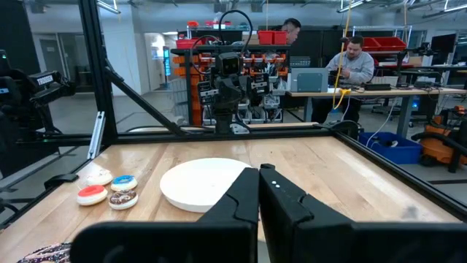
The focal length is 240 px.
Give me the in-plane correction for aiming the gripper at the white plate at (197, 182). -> 9 centimeters left; 21 centimeters down
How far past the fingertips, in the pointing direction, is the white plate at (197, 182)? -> 32 centimeters
